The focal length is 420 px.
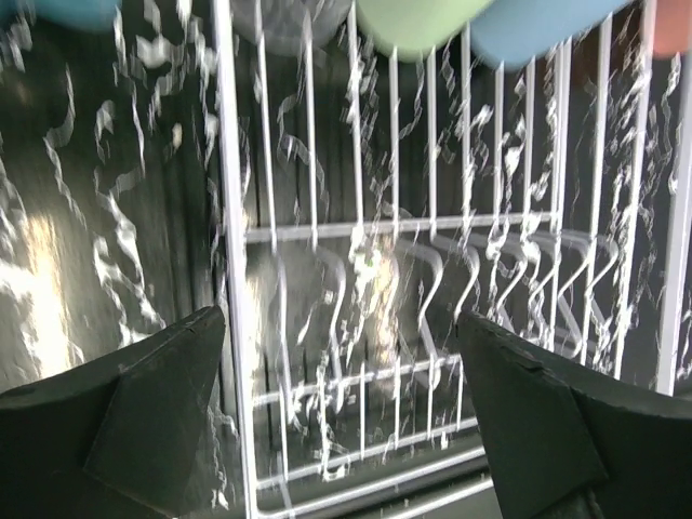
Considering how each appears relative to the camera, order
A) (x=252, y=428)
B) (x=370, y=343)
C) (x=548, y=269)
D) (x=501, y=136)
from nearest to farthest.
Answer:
(x=252, y=428), (x=370, y=343), (x=501, y=136), (x=548, y=269)

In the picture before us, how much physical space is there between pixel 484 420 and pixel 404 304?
21.8 cm

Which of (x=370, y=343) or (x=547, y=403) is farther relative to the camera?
(x=370, y=343)

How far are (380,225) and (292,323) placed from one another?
9.7cm

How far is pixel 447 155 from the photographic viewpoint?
33.4 cm

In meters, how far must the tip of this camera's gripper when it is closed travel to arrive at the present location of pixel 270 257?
0.15

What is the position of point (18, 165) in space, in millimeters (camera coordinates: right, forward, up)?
(-177, 224, 52)

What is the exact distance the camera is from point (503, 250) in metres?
0.37

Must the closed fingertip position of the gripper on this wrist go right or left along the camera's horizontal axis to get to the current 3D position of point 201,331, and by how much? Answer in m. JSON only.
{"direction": "left", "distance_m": 0.041}

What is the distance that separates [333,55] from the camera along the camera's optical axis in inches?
11.24

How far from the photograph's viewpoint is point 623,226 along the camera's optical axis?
1.431 ft

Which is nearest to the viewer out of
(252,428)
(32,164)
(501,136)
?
(32,164)

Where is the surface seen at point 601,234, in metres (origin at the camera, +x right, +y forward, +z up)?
(0.257, 0.423, 0.030)

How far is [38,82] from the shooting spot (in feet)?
0.73

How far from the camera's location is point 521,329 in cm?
39.5

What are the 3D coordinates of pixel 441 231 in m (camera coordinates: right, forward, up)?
(0.076, 0.342, 0.026)

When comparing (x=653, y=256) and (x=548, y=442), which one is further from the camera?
(x=653, y=256)

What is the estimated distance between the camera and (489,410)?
0.384 feet

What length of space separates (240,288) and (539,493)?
0.743ft

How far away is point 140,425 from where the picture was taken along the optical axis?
0.285ft

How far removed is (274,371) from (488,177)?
233 mm

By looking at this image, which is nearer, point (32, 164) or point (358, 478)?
point (32, 164)

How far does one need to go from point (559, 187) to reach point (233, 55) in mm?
304

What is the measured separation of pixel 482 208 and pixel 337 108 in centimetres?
14.9

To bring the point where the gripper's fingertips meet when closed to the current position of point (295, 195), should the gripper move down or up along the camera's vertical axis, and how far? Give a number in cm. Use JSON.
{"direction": "up", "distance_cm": 6.6}

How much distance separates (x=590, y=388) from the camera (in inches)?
3.11

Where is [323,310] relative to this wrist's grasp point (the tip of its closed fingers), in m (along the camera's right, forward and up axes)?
(-0.016, 0.161, -0.015)
